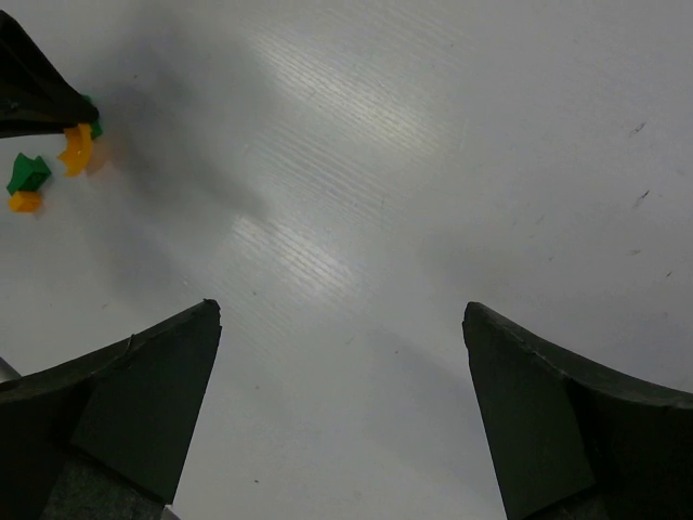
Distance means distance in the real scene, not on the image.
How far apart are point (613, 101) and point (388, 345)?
0.615 ft

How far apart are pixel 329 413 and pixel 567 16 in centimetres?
27.7

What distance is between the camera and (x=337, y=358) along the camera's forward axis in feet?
0.929

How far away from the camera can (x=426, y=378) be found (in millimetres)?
267

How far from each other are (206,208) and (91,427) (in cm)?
24.1

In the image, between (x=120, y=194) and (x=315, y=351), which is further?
(x=120, y=194)

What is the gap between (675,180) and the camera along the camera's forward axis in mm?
219

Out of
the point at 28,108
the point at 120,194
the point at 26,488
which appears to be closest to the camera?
the point at 26,488

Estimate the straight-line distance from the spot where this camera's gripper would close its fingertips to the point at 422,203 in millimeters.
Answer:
129

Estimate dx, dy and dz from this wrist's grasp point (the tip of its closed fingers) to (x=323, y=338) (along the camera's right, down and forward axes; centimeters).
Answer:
(-1.6, 3.5, 13.6)

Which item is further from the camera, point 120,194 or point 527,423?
point 120,194

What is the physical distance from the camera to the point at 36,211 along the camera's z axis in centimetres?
35.2

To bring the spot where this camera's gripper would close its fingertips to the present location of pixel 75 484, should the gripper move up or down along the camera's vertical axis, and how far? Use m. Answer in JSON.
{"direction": "down", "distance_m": 0.022}

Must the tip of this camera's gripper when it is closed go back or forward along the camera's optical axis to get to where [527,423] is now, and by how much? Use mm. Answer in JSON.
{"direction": "back", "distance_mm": 56}

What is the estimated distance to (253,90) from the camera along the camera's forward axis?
11.21 inches

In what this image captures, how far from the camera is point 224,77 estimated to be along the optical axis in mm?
290

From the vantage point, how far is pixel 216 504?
32.3cm

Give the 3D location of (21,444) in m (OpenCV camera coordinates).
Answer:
(-0.050, 0.028, 0.063)

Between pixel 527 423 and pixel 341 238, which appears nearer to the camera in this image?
pixel 527 423

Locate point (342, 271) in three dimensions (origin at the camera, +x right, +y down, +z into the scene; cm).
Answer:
(-0.8, 0.9, 27.7)

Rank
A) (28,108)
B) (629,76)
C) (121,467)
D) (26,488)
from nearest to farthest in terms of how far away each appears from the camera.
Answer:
(26,488)
(121,467)
(629,76)
(28,108)

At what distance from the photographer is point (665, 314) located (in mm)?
225

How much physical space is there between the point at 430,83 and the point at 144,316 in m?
0.267

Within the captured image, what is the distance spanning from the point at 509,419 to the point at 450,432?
0.175m

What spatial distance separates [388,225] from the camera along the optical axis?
266mm

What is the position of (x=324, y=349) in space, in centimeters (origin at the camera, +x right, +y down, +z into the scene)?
(-2.1, 6.1, 28.6)

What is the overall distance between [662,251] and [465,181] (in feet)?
0.361
